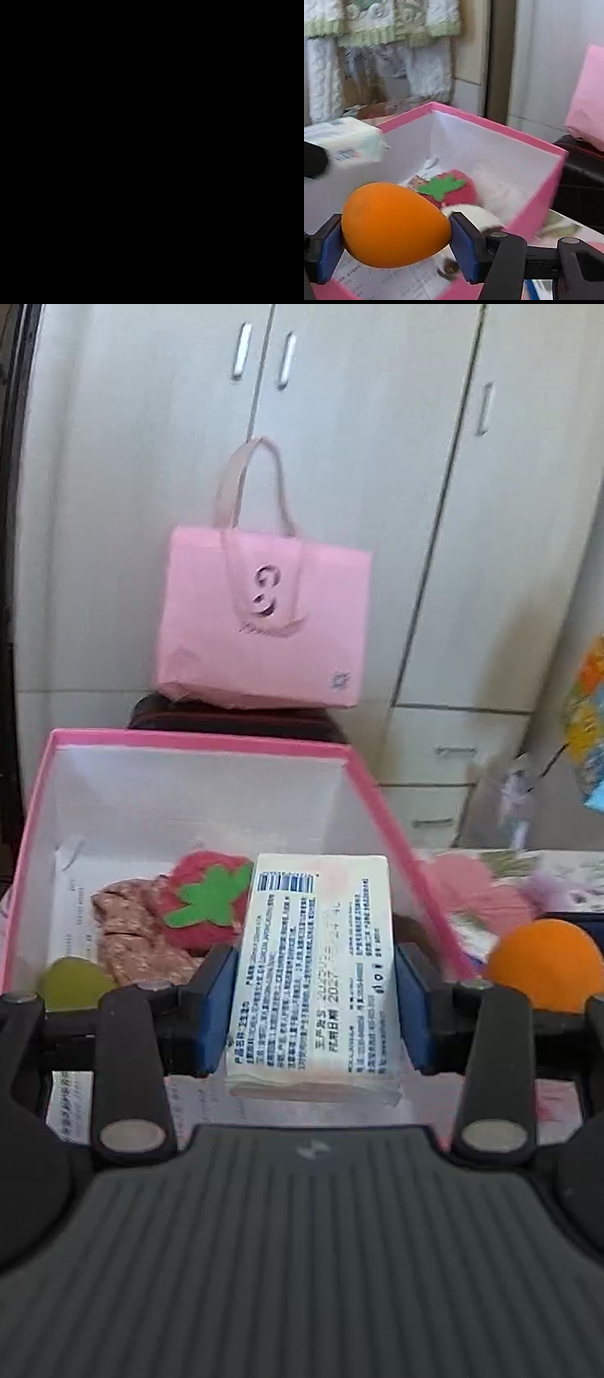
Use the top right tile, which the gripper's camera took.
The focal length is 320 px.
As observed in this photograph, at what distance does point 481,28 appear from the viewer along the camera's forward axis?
1172 mm

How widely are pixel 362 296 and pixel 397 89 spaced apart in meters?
1.325

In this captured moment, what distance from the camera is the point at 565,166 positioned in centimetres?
84.7

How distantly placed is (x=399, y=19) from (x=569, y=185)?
727mm

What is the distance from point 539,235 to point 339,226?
332mm

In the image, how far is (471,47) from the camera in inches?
48.43

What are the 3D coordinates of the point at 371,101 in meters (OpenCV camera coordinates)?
(-0.419, -0.251, 1.628)

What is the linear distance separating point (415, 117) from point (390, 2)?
0.666m

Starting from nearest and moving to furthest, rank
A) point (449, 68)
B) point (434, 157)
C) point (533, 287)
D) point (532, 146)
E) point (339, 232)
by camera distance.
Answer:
point (339, 232)
point (533, 287)
point (532, 146)
point (434, 157)
point (449, 68)

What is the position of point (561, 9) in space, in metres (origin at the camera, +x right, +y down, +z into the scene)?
(0.340, -0.414, 0.889)

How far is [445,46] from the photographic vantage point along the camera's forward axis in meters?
1.239

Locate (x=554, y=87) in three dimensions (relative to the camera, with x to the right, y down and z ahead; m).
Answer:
(0.325, -0.196, 1.002)

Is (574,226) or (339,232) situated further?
(574,226)

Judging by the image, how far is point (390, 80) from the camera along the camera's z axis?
1545 millimetres

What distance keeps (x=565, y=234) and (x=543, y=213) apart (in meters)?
0.061

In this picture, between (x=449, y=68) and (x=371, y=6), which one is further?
(x=449, y=68)

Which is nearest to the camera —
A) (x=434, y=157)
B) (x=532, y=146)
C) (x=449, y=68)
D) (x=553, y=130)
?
(x=532, y=146)

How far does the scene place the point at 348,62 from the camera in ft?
4.820

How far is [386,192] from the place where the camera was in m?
0.125

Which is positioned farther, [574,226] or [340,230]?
[574,226]

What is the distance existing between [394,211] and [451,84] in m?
1.257

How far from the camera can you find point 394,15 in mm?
964

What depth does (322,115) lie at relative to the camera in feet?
3.364
